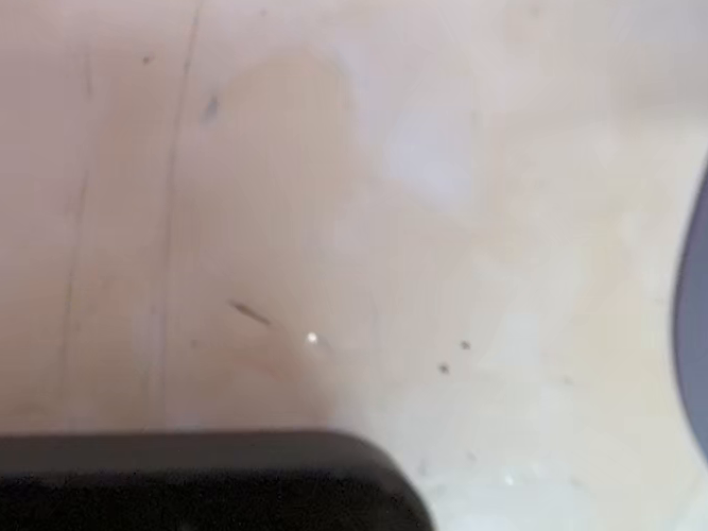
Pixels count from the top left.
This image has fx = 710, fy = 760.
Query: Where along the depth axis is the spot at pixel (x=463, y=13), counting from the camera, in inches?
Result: ~4.0in.
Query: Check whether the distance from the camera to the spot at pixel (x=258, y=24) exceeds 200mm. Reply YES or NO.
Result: NO.
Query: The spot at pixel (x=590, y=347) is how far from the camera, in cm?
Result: ~11.6cm.
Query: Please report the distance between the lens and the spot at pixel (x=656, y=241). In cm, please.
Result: ~11.7cm.
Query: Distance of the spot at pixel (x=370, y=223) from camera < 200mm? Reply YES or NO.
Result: YES.
